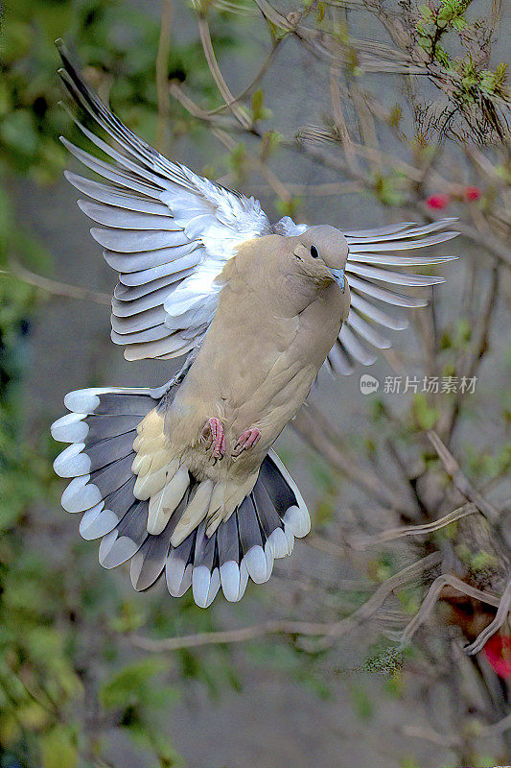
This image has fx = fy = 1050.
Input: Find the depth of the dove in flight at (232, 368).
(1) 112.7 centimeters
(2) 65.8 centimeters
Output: (2)
